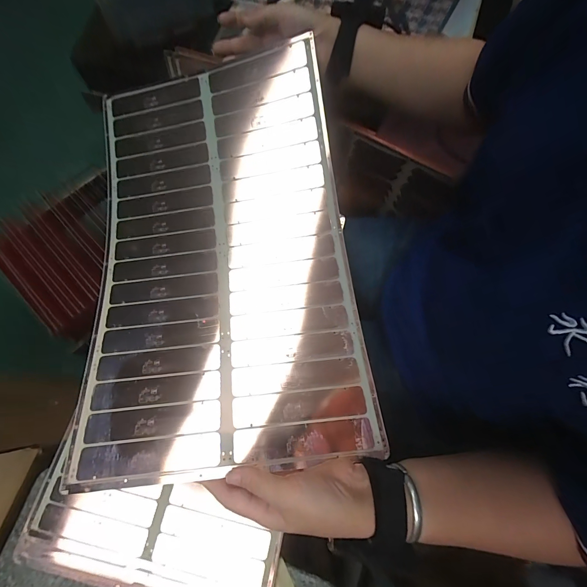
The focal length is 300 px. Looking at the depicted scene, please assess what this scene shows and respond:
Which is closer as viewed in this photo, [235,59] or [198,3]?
[235,59]

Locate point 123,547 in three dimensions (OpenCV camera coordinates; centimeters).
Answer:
(-20.9, 31.2, 34.8)

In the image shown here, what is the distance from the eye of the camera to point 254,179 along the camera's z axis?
0.41 m

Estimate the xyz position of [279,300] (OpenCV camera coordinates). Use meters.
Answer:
(-0.018, 0.009, 0.369)

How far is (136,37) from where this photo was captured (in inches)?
31.88

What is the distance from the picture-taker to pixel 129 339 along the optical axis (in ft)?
1.12

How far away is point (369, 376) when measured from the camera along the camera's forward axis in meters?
0.33

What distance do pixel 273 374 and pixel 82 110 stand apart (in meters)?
1.18

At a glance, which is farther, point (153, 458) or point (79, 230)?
point (79, 230)

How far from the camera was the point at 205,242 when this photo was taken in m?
0.40

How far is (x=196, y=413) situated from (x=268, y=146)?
34.5cm

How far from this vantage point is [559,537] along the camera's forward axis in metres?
0.23

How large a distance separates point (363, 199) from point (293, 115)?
0.40 metres

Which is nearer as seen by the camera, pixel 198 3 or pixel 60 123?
pixel 198 3

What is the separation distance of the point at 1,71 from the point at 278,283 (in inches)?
45.13

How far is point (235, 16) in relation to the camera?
1.348ft

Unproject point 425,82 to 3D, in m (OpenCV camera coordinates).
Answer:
(0.188, -0.300, 0.459)

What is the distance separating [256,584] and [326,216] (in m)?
0.46

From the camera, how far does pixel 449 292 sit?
328mm

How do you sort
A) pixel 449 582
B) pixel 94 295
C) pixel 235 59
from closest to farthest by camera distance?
1. pixel 449 582
2. pixel 235 59
3. pixel 94 295

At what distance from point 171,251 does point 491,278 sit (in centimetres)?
35.3

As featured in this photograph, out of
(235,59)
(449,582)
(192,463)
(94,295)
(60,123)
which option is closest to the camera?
(192,463)

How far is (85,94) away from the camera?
38.04 inches
